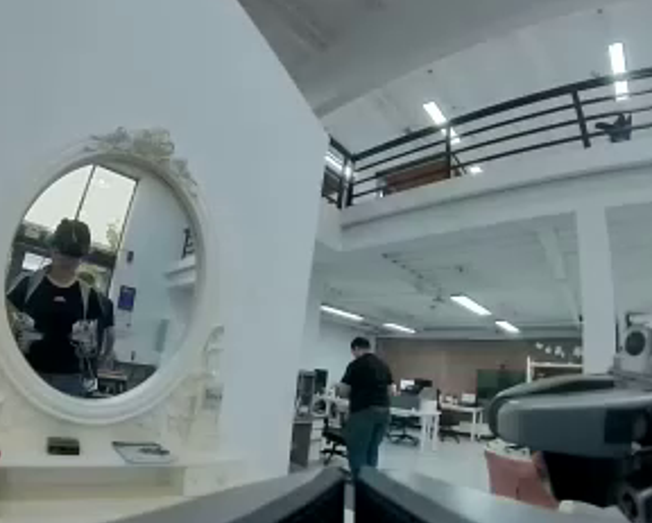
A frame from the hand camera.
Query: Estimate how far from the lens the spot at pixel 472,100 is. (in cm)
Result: Estimated at 407.0 centimeters.
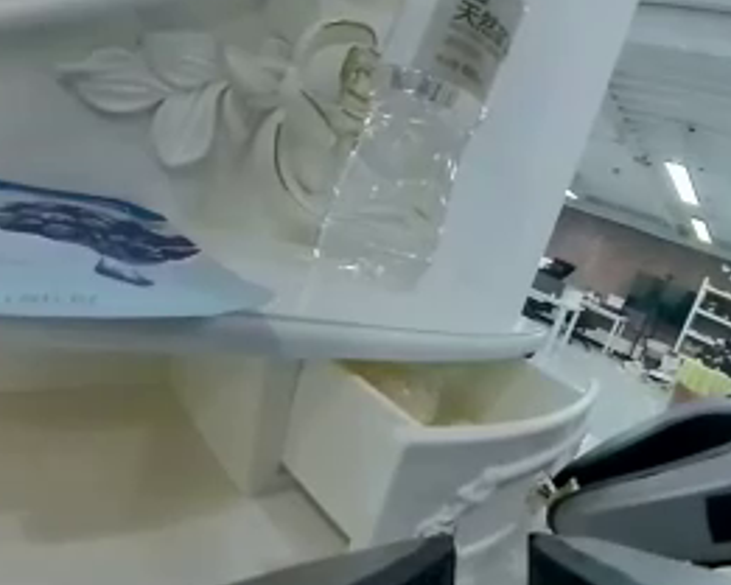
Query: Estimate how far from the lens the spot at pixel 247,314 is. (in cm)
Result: Estimated at 12.0 centimeters.
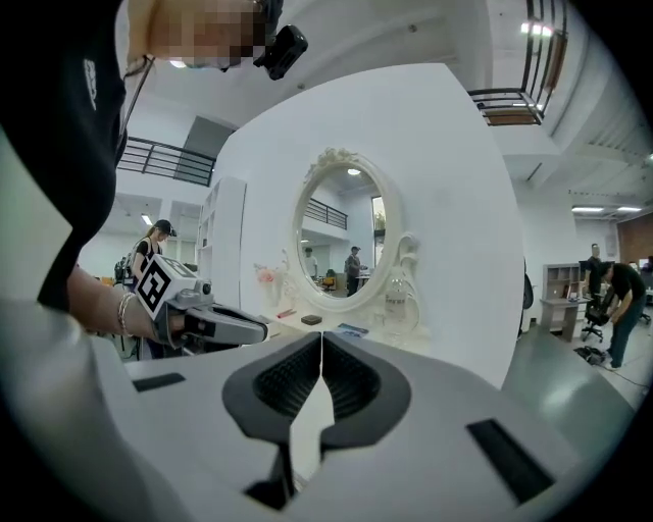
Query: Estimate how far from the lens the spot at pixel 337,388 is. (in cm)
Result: Estimated at 7.8 centimeters.
